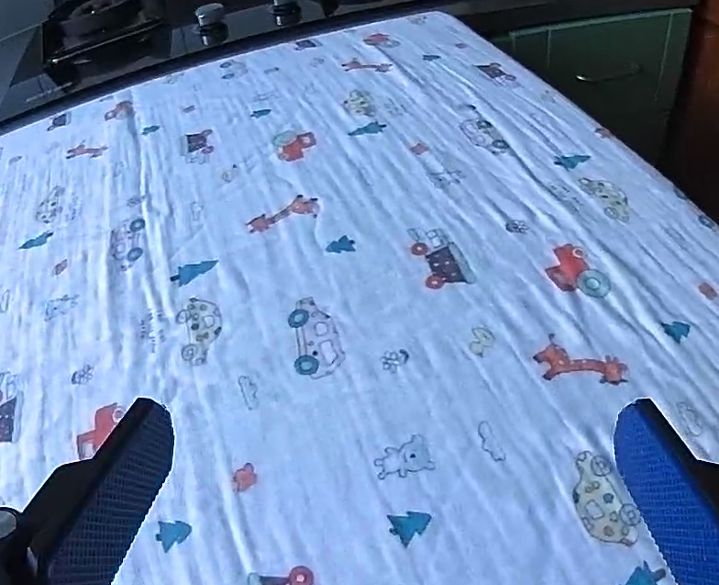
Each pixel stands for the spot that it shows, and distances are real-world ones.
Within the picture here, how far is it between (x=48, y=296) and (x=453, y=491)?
296 mm

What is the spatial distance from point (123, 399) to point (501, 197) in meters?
0.274

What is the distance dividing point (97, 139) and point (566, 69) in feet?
2.164

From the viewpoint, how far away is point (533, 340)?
0.967 feet

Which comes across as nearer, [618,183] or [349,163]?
[618,183]

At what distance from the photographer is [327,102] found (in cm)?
48.8

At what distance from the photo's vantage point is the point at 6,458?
0.887 feet

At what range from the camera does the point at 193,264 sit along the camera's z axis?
0.361 metres

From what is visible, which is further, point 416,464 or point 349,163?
point 349,163

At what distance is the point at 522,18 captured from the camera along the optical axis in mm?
690

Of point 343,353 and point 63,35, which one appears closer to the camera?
point 343,353

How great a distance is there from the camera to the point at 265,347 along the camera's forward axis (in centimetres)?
31.0

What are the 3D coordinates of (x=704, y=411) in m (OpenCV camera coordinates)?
(0.176, 0.065, 0.248)

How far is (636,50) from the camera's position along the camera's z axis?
30.93 inches

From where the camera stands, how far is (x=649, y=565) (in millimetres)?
204

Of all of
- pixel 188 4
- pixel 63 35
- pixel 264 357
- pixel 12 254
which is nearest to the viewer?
pixel 264 357

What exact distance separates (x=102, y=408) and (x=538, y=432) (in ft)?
0.761

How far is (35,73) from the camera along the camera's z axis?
68.3 centimetres

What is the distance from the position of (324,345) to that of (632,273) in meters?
0.189

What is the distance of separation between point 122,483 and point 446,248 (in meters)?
0.281

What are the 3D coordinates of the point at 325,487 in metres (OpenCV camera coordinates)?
(-0.017, 0.090, 0.252)

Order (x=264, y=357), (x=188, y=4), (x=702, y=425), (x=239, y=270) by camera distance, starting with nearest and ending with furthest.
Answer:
(x=702, y=425) < (x=264, y=357) < (x=239, y=270) < (x=188, y=4)

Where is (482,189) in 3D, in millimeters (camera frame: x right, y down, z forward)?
(86, -71, 383)
